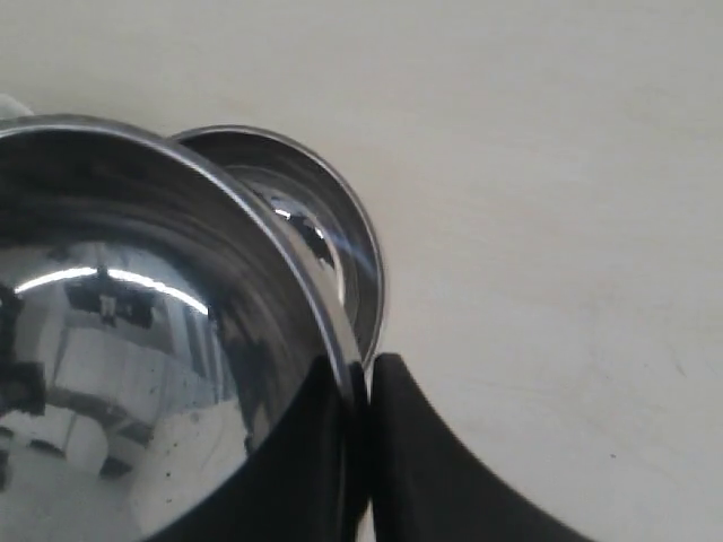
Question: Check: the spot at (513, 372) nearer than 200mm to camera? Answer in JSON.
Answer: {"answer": false}

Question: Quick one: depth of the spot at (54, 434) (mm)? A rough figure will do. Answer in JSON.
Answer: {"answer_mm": 144}

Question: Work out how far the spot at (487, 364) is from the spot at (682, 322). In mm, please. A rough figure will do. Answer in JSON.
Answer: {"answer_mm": 86}

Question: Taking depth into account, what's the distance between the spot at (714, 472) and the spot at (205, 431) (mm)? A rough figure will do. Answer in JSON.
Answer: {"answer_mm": 215}

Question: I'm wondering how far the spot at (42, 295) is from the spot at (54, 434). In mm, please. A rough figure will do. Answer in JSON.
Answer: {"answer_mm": 36}

